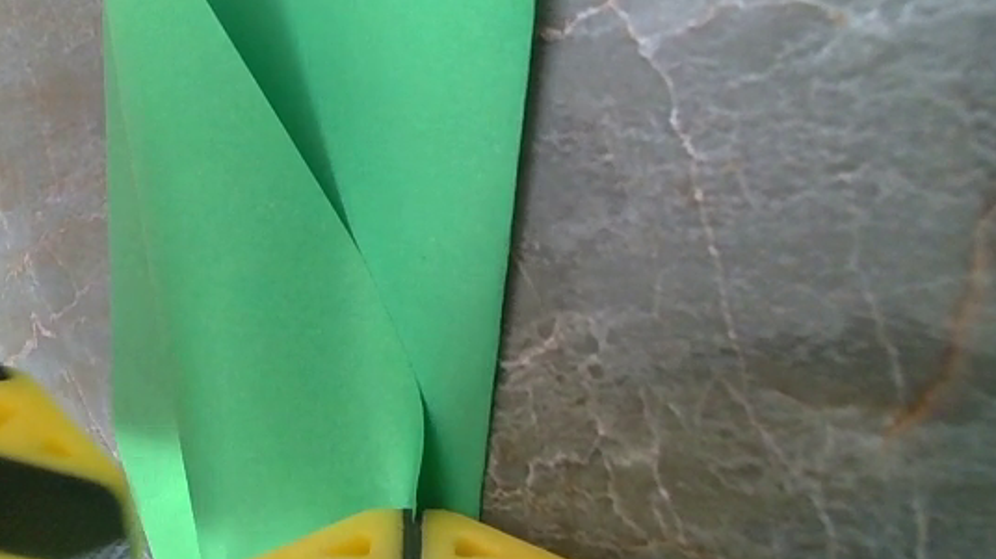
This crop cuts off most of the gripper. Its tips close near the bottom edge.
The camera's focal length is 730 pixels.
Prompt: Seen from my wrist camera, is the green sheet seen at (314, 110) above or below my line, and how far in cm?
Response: up: 5.1cm

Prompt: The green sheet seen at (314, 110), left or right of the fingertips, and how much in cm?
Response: left: 1.4cm

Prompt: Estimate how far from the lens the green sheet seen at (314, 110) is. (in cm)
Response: 9.1cm

